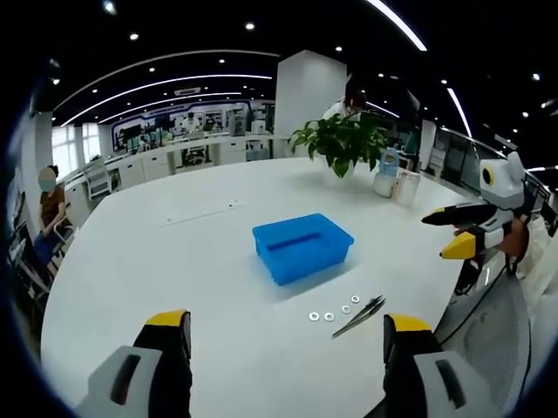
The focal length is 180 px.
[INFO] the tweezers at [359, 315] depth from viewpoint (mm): 253
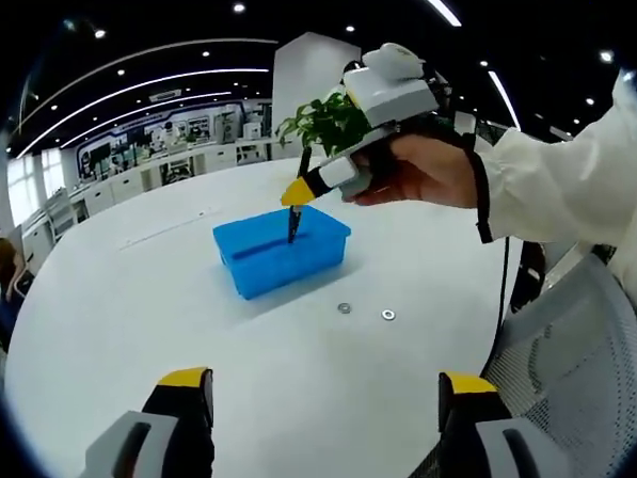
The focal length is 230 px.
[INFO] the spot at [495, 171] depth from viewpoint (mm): 136
